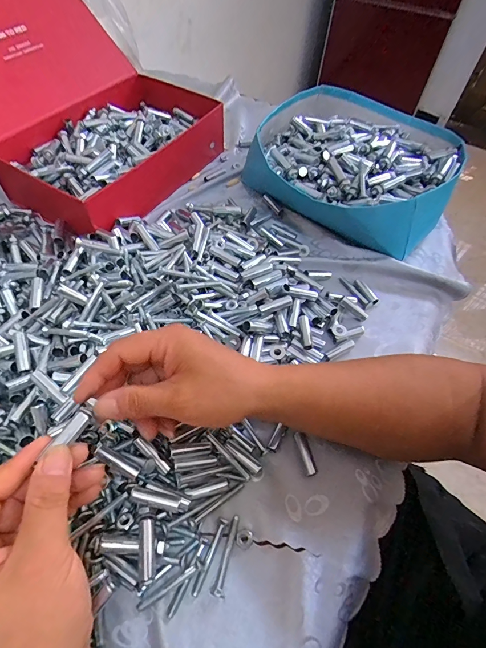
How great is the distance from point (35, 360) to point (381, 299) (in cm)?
40.0

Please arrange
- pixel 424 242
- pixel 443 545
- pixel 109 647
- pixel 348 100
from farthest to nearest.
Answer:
1. pixel 348 100
2. pixel 424 242
3. pixel 443 545
4. pixel 109 647

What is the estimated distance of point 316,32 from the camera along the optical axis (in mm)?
1727

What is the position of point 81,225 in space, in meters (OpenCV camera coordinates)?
(-0.203, -0.124, 0.438)

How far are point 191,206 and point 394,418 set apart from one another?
1.253ft

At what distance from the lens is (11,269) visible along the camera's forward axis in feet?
1.350

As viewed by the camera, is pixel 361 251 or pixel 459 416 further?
pixel 361 251

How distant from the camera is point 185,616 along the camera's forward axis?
0.262 meters

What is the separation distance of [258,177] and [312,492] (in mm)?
415

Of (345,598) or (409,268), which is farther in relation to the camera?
(409,268)

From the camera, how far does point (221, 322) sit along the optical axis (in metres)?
0.377

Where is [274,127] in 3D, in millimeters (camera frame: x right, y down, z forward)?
(49, -307, 544)

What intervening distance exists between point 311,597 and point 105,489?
0.184 metres

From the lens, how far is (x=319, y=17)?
1.612 metres

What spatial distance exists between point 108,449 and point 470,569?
0.430 meters

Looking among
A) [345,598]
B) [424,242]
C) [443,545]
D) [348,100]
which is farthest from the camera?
[348,100]

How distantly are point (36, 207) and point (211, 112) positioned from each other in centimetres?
29.6

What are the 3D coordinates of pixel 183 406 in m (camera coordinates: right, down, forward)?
(-0.042, 0.058, 0.244)

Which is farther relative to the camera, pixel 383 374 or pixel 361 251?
pixel 361 251

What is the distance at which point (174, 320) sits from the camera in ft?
1.207

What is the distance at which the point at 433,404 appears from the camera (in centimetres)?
29.3

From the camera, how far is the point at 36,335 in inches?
13.99

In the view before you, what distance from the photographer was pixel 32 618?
0.578 feet
